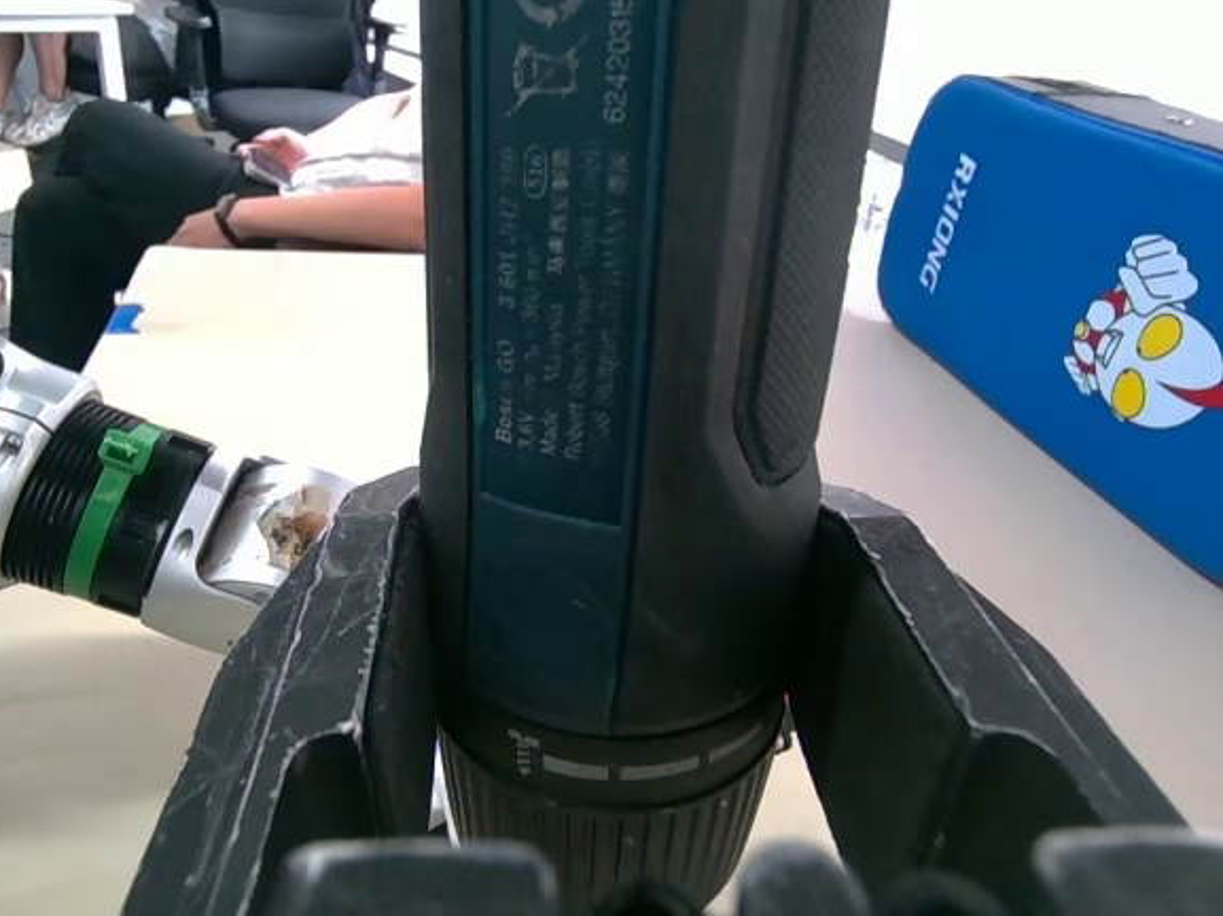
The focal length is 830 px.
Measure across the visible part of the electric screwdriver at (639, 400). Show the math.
True size ≈ 3.2 cm
Opposite edges: (429, 399), (821, 401)
Size in the image = √((821 − 429)² + (401 − 399)²) = 392 px
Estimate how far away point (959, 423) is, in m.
0.546
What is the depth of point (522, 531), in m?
0.068
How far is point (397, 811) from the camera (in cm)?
6.0
